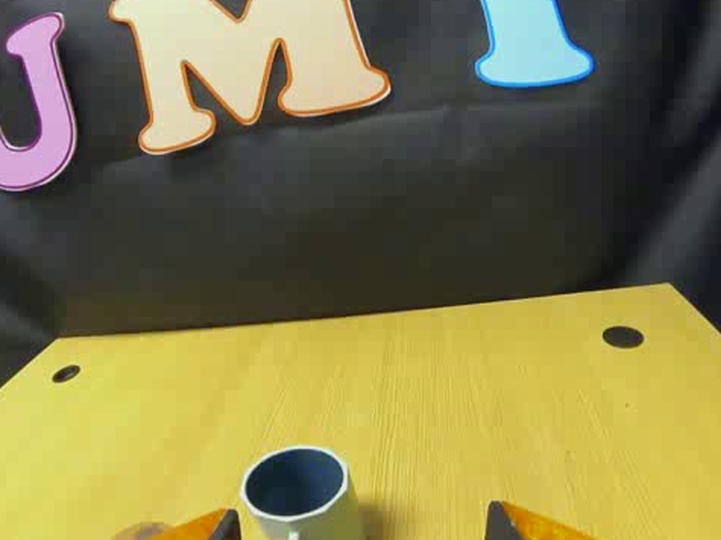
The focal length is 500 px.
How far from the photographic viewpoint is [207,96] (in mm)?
637

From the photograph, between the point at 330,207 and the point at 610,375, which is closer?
the point at 610,375

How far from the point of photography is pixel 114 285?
30.08 inches

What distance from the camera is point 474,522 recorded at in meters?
0.335

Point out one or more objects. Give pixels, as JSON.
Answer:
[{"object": "cup", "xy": [299, 507]}, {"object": "coaster", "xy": [137, 536]}]

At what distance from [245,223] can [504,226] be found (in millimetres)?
379

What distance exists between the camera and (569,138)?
0.622 meters

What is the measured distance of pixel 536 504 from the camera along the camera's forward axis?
33.6 cm

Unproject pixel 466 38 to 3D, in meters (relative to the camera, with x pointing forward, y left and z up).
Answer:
(0.590, -0.143, 0.359)

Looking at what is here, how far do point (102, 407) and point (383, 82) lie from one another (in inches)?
24.90

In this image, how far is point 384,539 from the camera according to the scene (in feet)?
1.096

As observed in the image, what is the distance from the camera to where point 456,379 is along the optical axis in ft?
1.755

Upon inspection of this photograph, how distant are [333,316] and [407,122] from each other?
354mm

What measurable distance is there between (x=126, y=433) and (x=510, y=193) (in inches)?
24.56

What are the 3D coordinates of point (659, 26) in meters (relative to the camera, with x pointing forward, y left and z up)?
(0.538, -0.435, 0.418)

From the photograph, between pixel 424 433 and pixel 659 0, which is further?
pixel 659 0

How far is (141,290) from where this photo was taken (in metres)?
0.766

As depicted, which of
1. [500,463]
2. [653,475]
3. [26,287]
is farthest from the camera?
[26,287]
